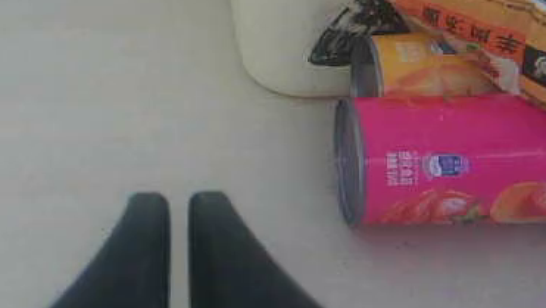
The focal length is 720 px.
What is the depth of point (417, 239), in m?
0.378
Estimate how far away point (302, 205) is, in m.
0.403
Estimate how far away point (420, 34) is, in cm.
42.6
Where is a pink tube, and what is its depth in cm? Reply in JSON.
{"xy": [508, 182], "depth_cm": 34.4}
